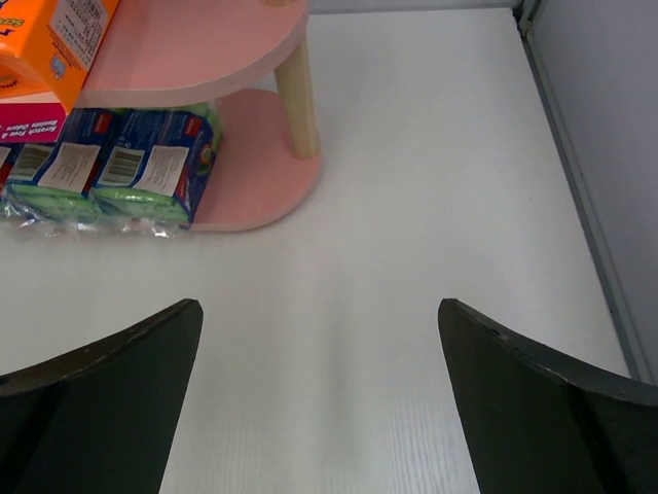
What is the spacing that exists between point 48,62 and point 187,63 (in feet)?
0.243

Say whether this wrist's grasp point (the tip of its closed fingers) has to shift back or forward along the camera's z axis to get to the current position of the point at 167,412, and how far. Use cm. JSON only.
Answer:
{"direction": "back", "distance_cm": 3.3}

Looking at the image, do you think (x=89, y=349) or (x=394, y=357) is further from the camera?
(x=394, y=357)

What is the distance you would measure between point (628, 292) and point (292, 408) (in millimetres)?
328

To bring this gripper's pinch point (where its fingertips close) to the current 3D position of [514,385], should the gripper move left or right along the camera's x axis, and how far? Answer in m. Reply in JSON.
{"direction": "right", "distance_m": 0.046}

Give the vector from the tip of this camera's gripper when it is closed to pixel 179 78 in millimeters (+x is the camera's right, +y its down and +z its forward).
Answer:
(-89, -126, 98)

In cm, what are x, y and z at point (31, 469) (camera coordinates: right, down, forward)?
(-4.8, 3.5, 6.4)

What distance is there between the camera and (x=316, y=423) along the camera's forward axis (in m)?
0.336

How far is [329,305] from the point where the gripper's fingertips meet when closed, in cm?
23.2

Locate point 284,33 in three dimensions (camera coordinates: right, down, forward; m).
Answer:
(-0.029, -0.140, 0.259)

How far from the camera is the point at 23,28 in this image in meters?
0.203

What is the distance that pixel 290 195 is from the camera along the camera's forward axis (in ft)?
1.316

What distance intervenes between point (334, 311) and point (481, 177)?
0.217 m

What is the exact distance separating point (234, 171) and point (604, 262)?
1.243 ft

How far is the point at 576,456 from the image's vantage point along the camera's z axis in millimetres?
69

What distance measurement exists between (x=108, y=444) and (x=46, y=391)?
0.026 m

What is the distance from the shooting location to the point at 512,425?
0.091 meters

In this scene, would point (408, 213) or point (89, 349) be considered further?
point (408, 213)

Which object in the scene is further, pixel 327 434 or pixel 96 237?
pixel 96 237

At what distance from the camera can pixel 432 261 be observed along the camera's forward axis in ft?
1.293

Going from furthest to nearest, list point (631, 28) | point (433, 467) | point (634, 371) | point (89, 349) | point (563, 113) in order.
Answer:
point (563, 113) → point (631, 28) → point (634, 371) → point (433, 467) → point (89, 349)

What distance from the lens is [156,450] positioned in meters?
0.109

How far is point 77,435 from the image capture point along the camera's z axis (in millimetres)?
74

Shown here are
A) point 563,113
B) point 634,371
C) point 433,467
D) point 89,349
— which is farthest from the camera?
point 563,113

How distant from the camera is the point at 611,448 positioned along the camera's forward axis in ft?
0.199

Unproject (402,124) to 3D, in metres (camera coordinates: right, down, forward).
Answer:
(0.086, -0.147, 0.468)

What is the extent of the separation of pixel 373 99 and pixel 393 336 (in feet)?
0.940
